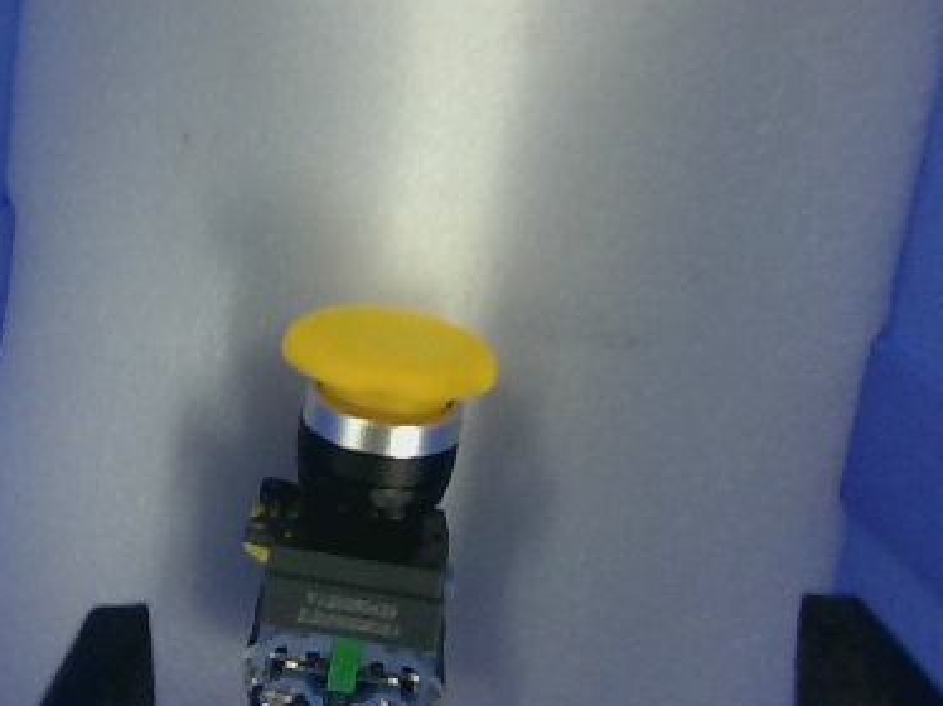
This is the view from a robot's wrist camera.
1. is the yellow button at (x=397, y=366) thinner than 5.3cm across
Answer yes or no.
Yes
